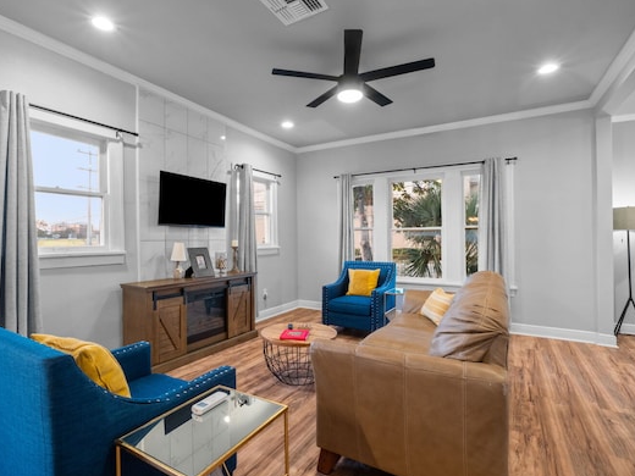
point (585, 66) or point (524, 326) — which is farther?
point (524, 326)

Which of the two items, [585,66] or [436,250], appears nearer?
[585,66]

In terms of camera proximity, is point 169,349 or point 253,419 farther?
point 169,349

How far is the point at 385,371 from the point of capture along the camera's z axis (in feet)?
5.24

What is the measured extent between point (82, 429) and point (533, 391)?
10.4 feet

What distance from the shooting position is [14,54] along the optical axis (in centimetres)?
247

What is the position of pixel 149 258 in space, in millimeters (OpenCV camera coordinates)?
(-1780, 212, 3504)

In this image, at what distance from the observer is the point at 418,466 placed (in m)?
1.58

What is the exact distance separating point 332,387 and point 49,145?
3014mm

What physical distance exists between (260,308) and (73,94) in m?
3.51

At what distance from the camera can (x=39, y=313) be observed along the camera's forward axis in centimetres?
241

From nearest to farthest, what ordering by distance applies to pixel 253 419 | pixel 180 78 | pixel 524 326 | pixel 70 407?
pixel 70 407 → pixel 253 419 → pixel 180 78 → pixel 524 326

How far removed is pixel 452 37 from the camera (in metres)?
2.83

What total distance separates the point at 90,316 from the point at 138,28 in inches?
96.4

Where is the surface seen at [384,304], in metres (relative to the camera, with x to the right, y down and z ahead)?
(0.78, 0.79, 4.13)

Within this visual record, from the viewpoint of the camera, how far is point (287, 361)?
3.45m

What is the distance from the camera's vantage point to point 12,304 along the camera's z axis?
2.27 meters

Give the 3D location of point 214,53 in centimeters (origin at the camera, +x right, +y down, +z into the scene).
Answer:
(-92, -164, 295)

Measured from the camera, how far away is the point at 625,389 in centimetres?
293

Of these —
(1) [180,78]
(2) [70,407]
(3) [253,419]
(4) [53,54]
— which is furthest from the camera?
(1) [180,78]

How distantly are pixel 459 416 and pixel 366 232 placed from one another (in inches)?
167

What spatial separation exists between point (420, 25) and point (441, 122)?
2.39 metres

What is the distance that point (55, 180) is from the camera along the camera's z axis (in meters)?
2.81
